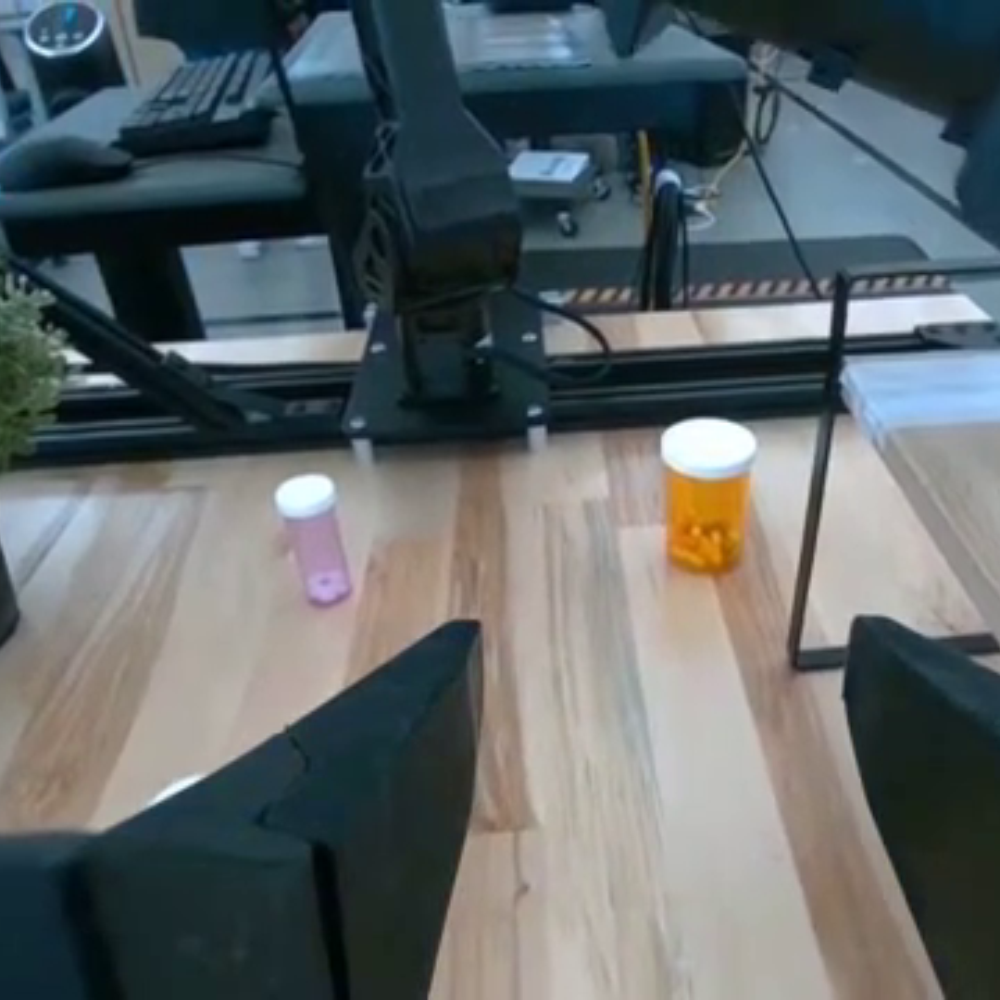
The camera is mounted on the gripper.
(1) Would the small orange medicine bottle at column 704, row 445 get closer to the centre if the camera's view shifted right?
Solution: yes
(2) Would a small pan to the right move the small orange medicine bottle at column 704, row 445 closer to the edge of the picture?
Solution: no
